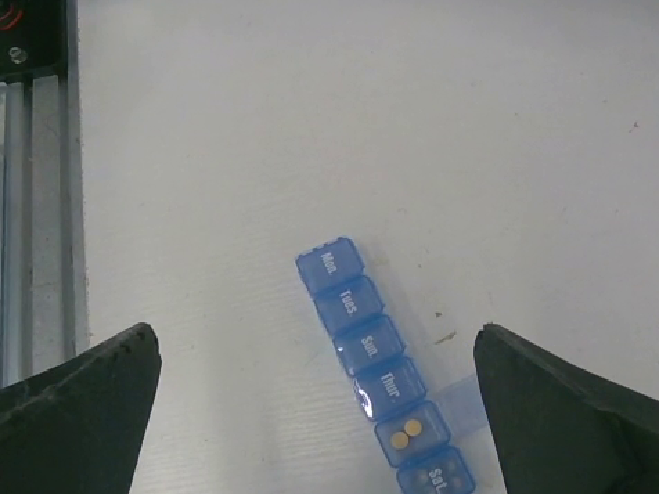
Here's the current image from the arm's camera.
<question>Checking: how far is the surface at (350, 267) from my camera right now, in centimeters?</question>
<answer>34.2 cm</answer>
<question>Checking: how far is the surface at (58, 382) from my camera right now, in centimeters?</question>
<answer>9.7 cm</answer>
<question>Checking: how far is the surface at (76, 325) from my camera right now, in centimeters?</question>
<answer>36.3 cm</answer>
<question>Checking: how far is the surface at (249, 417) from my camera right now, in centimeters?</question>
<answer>33.1 cm</answer>
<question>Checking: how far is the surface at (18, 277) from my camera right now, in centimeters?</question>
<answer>38.0 cm</answer>
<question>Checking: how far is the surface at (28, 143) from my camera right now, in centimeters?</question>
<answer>42.4 cm</answer>
